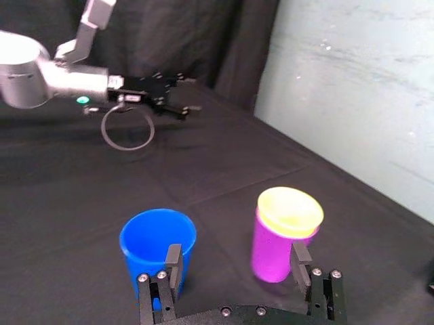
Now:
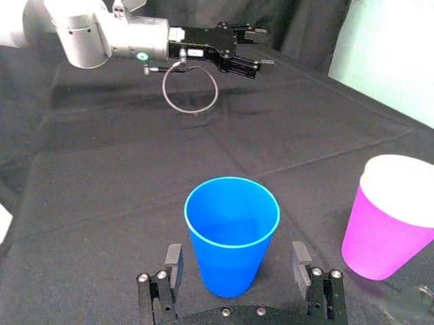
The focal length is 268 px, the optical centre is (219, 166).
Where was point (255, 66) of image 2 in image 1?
[185, 112]
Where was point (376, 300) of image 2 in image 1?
[275, 298]
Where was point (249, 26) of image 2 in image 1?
[181, 76]
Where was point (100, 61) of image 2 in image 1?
[40, 102]
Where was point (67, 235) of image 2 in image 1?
[5, 271]
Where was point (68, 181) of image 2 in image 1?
[4, 218]
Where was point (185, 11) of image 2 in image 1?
[124, 52]
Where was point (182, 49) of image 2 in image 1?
[120, 95]
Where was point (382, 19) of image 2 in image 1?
[294, 68]
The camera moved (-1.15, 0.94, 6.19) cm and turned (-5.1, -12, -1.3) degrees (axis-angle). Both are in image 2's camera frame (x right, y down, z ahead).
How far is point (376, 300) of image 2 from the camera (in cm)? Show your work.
Match in image 1: (275, 298)
Lens distortion: small
With the camera's turn undone = (275, 298) rotated by (5.1, 12, 1.3) degrees = (331, 279)
Disparity in x = 331 - 376 = -45 px
Pixels from centre = 331 - 219 = 112 px
Depth = (focal length × move right - pixels from centre × move ahead) / disparity = (268 × (-1.15) - 112 × 6.19) / (-45) = (-308.2 - 693.28) / (-45) = -1001.48 / (-45) = 22.3 cm
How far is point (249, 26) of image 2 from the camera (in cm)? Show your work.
Match in image 1: (181, 76)
Lens distortion: small
With the camera's turn undone = (181, 76) rotated by (5.1, 12, 1.3) degrees = (239, 49)
Disparity in y = 49 - 26 = 23 px
Pixels from centre = 49 - 166 = -117 px
Depth = (focal length × move down - pixels from centre × move ahead) / disparity = (268 × 0.94 - (-117) × 6.19) / 23 = (251.92 - (-724.23)) / 23 = 976.15 / 23 = 42.4 cm
